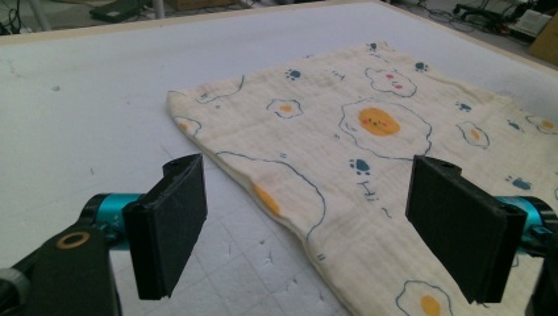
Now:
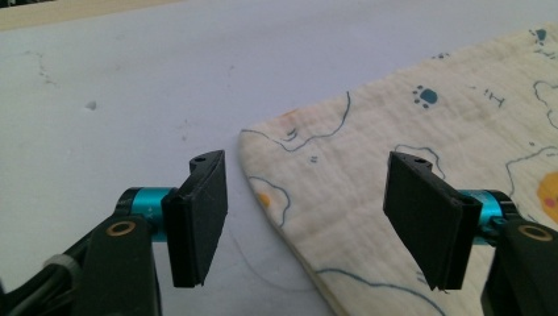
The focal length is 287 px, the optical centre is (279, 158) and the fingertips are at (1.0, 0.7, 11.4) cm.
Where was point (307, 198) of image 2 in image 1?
[212, 123]
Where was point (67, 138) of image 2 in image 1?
[38, 107]
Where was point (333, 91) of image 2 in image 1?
[233, 75]
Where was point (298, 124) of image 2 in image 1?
[208, 91]
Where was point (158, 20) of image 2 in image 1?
[105, 41]
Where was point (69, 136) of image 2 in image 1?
[39, 105]
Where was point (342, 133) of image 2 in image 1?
[238, 94]
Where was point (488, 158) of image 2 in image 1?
[330, 103]
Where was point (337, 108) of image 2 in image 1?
[235, 82]
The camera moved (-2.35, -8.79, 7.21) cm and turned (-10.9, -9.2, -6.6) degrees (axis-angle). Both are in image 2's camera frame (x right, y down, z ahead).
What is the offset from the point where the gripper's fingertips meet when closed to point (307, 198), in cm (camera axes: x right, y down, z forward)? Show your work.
In image 1: (212, 123)
Lens distortion: small
Corrected for the turn = (212, 123) rotated by (10.9, 9.2, 6.6) degrees = (265, 62)
Parallax in y = 62 - 198 = -136 px
Pixels from centre = 62 - 158 = -96 px
Depth = (focal length * move down - pixels from centre * move ahead) / parallax = (287 * (-8.79) - (-96) * 7.21) / (-136) = (-2522.73 - (-692.16)) / (-136) = -1830.57 / (-136) = 13.5 cm
Right of the camera = (x - centre x) * depth / focal length = (307 - 279) * 13.5 / 287 = 1.3 cm
Down from the camera = (y - centre y) * depth / focal length = (198 - 158) * 13.5 / 287 = 1.9 cm
Offset = (right, down, depth) - fingertips = (1.3, 1.9, 13.5) - (1.0, 0.7, 11.4) = (0.3, 1.2, 2.1) cm
If I closed now, would that point be between the fingertips? no
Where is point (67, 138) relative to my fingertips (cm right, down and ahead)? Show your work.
In image 1: (38, 107)
Lens distortion: small
Corrected for the turn = (38, 107) rotated by (10.9, 9.2, 6.6) degrees = (106, 33)
Parallax in y = 33 - 138 = -105 px
Pixels from centre = 33 - 158 = -125 px
Depth = (focal length * move down - pixels from centre * move ahead) / parallax = (287 * (-8.79) - (-125) * 7.21) / (-105) = (-2522.73 - (-901.25)) / (-105) = -1621.48 / (-105) = 15.4 cm
Right of the camera = (x - centre x) * depth / focal length = (67 - 279) * 15.4 / 287 = -11.4 cm
Down from the camera = (y - centre y) * depth / focal length = (138 - 158) * 15.4 / 287 = -1.1 cm
Offset = (right, down, depth) - fingertips = (-11.4, -1.1, 15.4) - (1.0, 0.7, 11.4) = (-12.4, -1.8, 4.0) cm
If I closed now, would that point be between the fingertips? no
